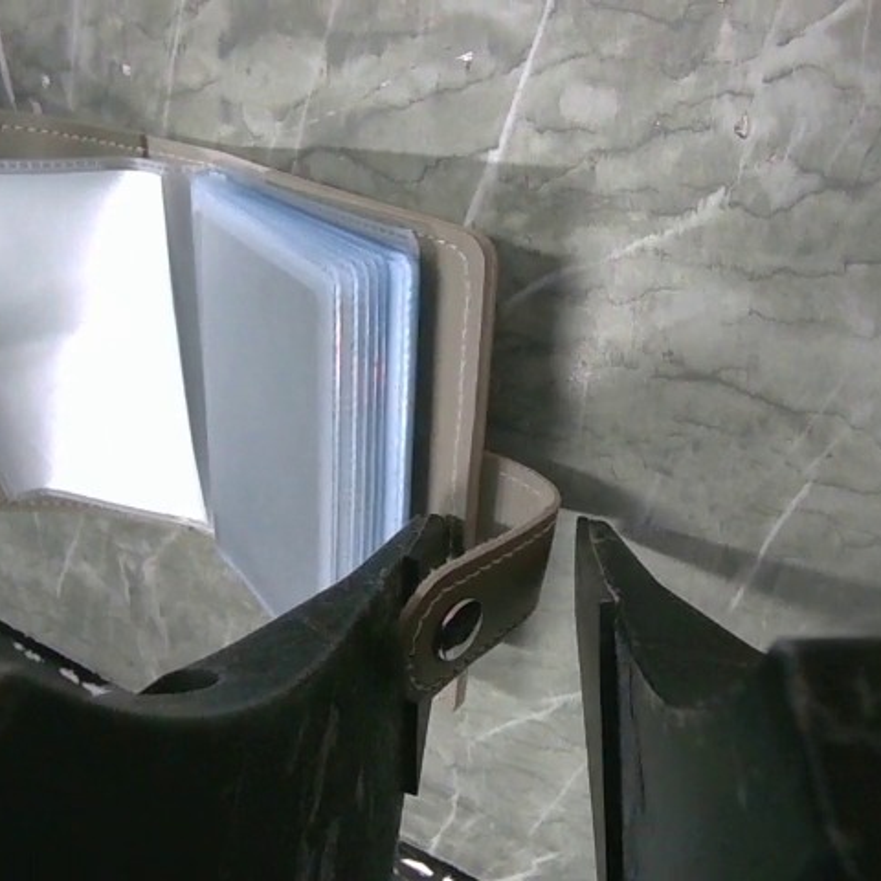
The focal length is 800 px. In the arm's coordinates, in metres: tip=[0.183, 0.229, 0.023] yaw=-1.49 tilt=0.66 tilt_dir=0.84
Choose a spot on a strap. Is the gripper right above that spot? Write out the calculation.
Strap: at (501, 573)
Where the gripper would land: (522, 526)
Offset right in the image ≈ 0.008 m (measured parallel to the ground, though from here the point appears left of the landing spot)
Offset up in the image ≈ 0.003 m
Image right, in the arm's axes = (cos(yaw), sin(yaw)) = (cos(-1.49), sin(-1.49)) = (0.081, -0.997)
Image up, in the arm's axes = (-sin(yaw), cos(yaw)) = (0.997, 0.081)
Move = offset right · image right + offset up · image up = 0.008 · (0.081, -0.997) + 0.003 · (0.997, 0.081) = (0.004, -0.008) m
Target = tip + move = (0.183, 0.229) + (0.004, -0.008) = (0.187, 0.221) m
Distance to move = √(0.004² + (-0.008)²) = 0.009 m
Lined up (within 0.02 m)? 0.009 < 0.02, so yes
